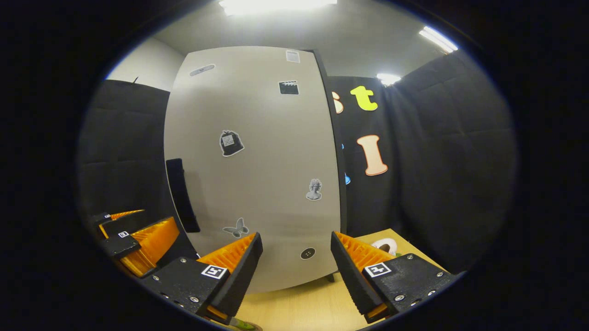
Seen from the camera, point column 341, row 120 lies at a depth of 95 centimeters.
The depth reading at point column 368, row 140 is 91 centimeters.
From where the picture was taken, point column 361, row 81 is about 98 centimeters away.
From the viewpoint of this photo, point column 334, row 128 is 32 centimeters away.
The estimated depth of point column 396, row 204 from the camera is 84 centimeters.
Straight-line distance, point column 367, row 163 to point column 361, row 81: 84 centimeters.
